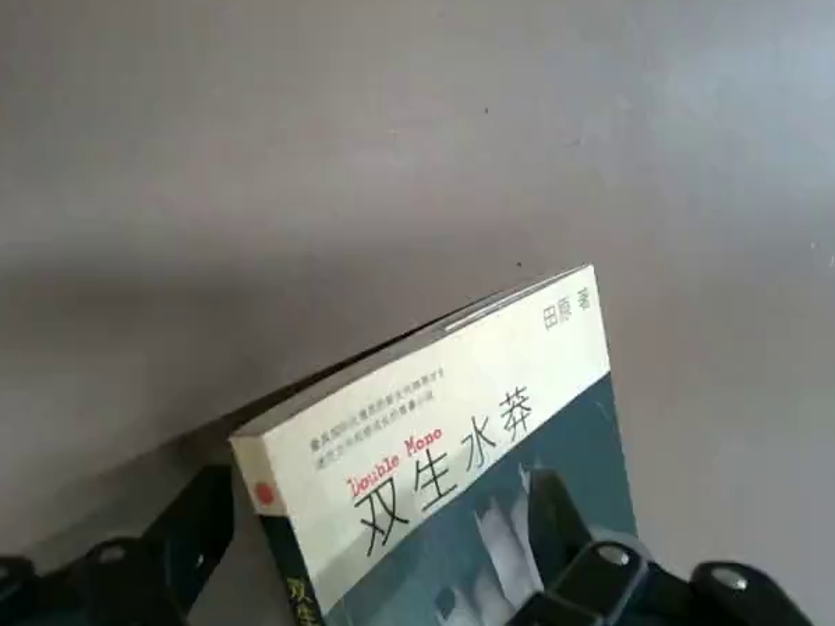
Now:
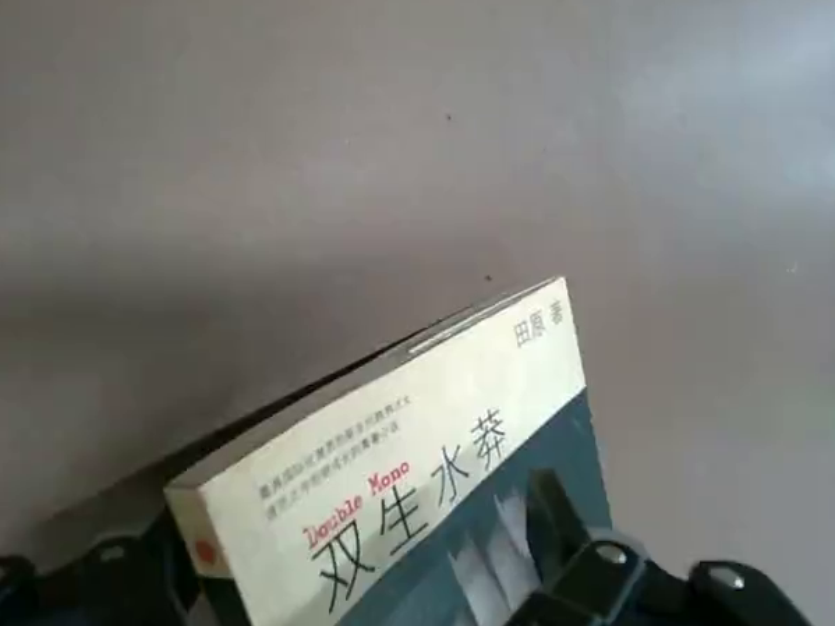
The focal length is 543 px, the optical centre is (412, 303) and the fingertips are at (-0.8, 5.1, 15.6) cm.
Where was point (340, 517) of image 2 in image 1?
[379, 473]
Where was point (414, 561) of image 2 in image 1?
[444, 518]
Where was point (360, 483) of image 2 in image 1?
[397, 444]
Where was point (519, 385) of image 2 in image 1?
[546, 365]
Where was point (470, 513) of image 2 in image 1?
[496, 479]
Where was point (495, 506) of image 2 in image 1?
[519, 475]
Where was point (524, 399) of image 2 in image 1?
[550, 378]
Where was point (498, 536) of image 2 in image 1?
[521, 502]
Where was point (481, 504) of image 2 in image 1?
[506, 471]
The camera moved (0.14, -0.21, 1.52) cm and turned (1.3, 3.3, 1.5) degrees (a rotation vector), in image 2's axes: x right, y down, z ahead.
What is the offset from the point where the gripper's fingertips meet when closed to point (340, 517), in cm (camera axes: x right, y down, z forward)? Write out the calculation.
Match in image 1: (379, 473)
Lens distortion: small
With the camera's turn undone = (379, 473) rotated by (-1.3, -3.3, -1.5) degrees = (352, 489)
Shift in y = 489 - 517 = -28 px
Pixels from centre = 489 - 303 = 186 px
Depth = (focal length * move down - pixels from centre * move ahead) / shift = (543 * (-0.21) - 186 * 1.52) / (-28) = (-114.03 - 282.72) / (-28) = -396.75 / (-28) = 14.2 cm
Right of the camera = (x - centre x) * depth / focal length = (340 - 412) * 14.2 / 543 = -1.9 cm
Down from the camera = (y - centre y) * depth / focal length = (517 - 303) * 14.2 / 543 = 5.6 cm
From the fingertips = (right, down, depth) - fingertips = (-1.9, 5.6, 14.2) - (-0.8, 5.1, 15.6) = (-1.1, 0.5, -1.4) cm
Between the fingers? yes
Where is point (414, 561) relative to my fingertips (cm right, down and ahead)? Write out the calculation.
Match in image 1: (444, 518)
Lens distortion: small
With the camera's turn undone = (444, 518) rotated by (-1.3, -3.3, -1.5) degrees = (419, 531)
Shift in y = 531 - 561 = -30 px
Pixels from centre = 531 - 303 = 228 px
Depth = (focal length * move down - pixels from centre * move ahead) / shift = (543 * (-0.21) - 228 * 1.52) / (-30) = (-114.03 - 346.56) / (-30) = -460.59 / (-30) = 15.4 cm
Right of the camera = (x - centre x) * depth / focal length = (414 - 412) * 15.4 / 543 = 0.1 cm
Down from the camera = (y - centre y) * depth / focal length = (561 - 303) * 15.4 / 543 = 7.3 cm
From the fingertips = (right, down, depth) - fingertips = (0.1, 7.3, 15.4) - (-0.8, 5.1, 15.6) = (0.9, 2.2, -0.2) cm
Between the fingers? no
